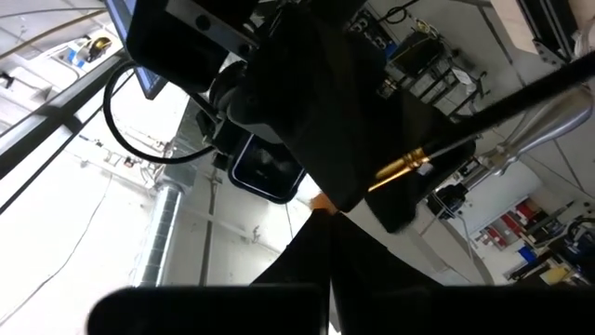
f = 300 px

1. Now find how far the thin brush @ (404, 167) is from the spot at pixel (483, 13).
3.18 m.
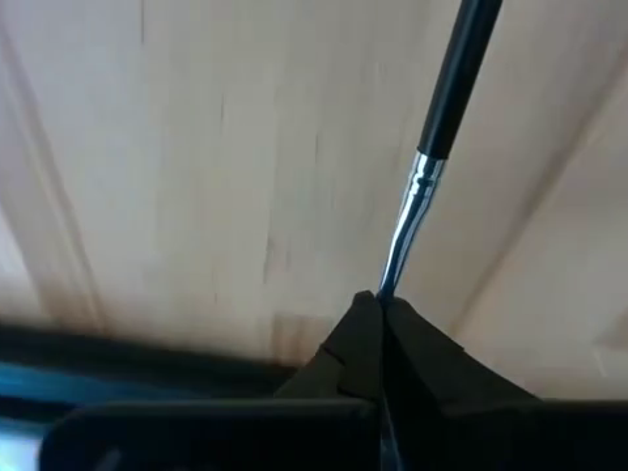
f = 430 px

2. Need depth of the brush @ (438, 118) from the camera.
0.08 m.
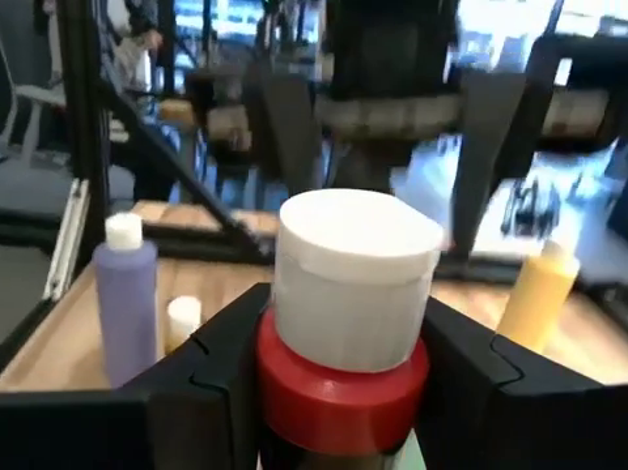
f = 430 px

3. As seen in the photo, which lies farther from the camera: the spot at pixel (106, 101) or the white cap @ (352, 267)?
The spot at pixel (106, 101).
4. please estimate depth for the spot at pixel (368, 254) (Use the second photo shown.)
0.14 m.
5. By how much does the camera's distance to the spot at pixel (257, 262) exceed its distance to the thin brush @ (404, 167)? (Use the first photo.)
3.08 m.
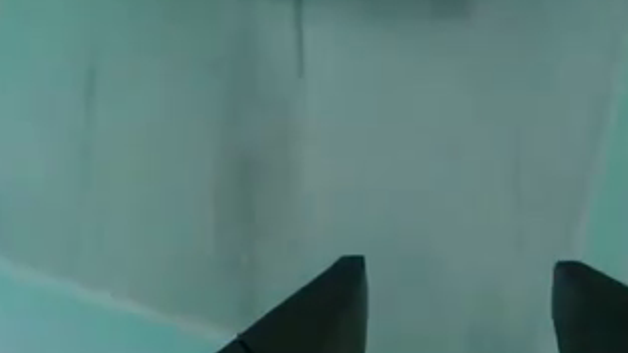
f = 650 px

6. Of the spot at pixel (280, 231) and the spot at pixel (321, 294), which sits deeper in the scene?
The spot at pixel (280, 231).
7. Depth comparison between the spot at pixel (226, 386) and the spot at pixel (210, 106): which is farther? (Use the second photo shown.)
The spot at pixel (226, 386).
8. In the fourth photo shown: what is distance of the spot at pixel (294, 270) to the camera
0.16 m.
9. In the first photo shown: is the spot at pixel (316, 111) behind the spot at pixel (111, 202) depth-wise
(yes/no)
No.
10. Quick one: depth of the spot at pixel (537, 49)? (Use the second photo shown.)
0.09 m.
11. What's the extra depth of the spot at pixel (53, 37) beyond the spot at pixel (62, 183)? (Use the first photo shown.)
0.60 m.
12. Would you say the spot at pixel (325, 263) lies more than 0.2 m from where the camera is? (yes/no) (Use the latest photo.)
No.
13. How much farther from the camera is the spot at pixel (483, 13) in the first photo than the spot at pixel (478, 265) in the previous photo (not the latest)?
1.87 m.
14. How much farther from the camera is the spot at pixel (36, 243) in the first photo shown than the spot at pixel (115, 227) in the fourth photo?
1.86 m.
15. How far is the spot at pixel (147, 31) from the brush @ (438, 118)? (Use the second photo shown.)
0.07 m.
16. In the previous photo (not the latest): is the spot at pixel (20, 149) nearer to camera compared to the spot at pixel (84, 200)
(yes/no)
No.
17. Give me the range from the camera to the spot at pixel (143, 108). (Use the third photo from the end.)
0.11 m.
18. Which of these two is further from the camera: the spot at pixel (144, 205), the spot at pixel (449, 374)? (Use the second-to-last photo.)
The spot at pixel (144, 205).
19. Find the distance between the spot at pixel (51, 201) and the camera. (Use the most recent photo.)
0.17 m.
